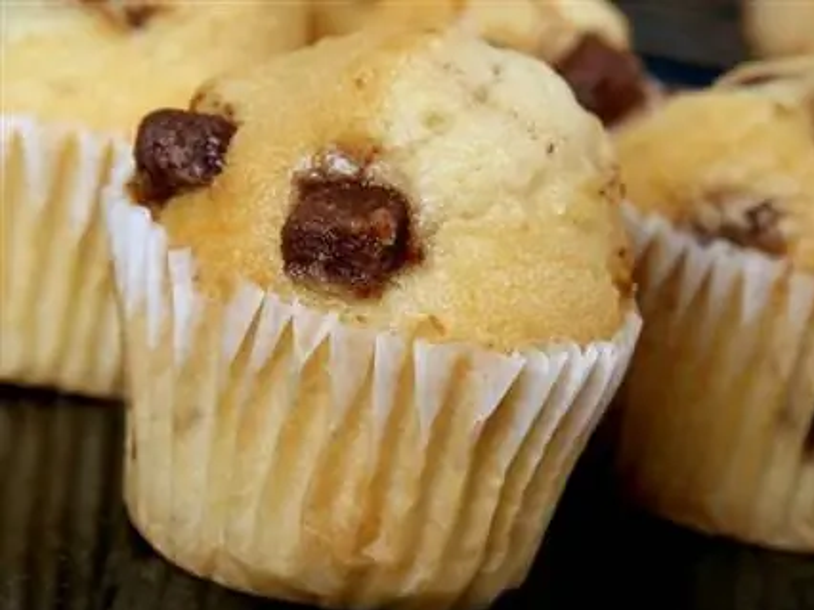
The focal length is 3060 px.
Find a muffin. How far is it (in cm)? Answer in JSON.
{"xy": [367, 322], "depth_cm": 27.9}
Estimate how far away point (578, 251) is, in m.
0.287
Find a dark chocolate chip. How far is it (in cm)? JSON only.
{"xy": [346, 234], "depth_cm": 27.7}
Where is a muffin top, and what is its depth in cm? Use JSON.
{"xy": [400, 190], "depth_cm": 28.3}
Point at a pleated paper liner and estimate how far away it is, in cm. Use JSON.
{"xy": [339, 440], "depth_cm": 28.7}
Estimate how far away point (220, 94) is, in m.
0.297
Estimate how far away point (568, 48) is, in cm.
34.4
